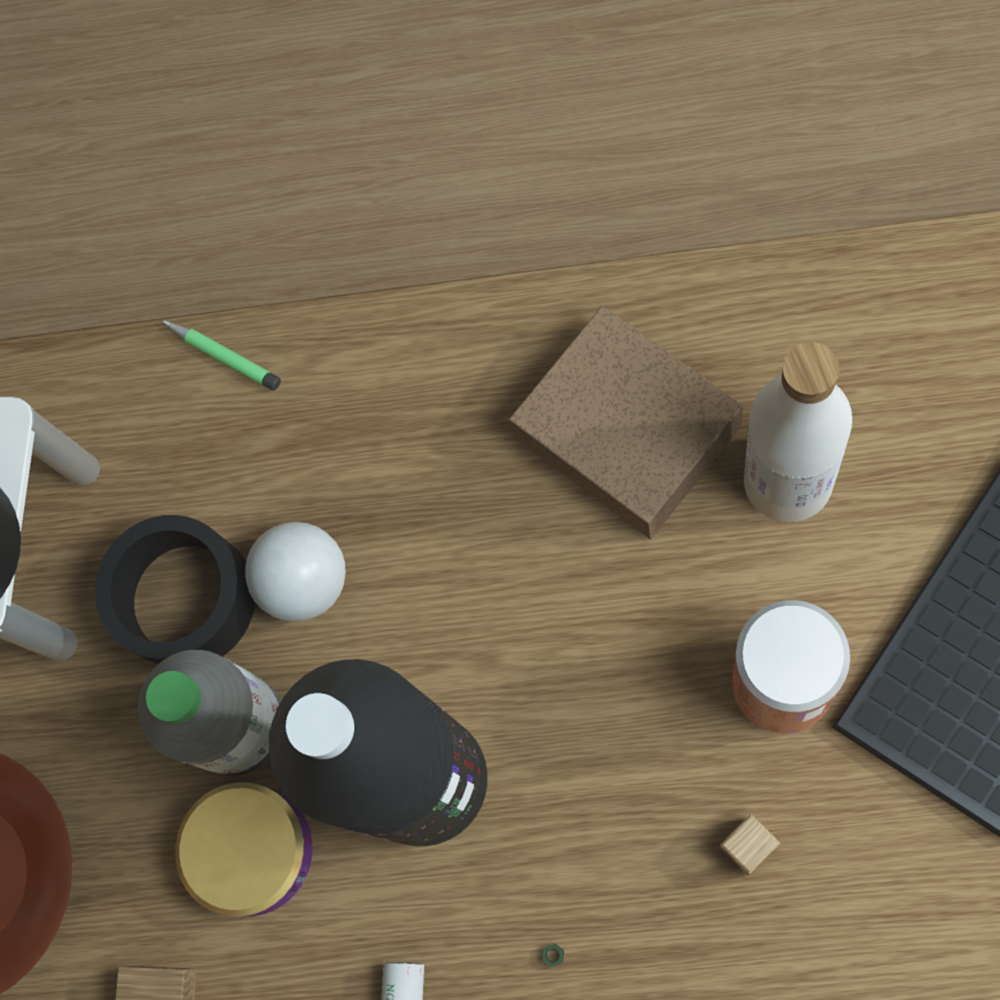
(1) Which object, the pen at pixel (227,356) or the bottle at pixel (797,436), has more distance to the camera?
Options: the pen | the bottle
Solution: the pen
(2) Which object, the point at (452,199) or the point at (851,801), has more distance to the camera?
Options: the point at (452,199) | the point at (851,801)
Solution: the point at (452,199)
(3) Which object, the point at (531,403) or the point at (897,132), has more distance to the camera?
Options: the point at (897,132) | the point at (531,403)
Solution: the point at (897,132)
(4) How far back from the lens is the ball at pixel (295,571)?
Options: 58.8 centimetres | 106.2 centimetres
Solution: 106.2 centimetres
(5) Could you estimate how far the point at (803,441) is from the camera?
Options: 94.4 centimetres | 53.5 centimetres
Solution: 94.4 centimetres
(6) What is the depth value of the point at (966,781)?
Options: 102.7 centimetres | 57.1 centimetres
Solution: 102.7 centimetres
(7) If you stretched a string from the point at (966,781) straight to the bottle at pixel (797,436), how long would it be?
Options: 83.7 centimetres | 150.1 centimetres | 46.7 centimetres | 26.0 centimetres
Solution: 26.0 centimetres
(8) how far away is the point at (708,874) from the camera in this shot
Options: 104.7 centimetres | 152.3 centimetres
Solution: 104.7 centimetres
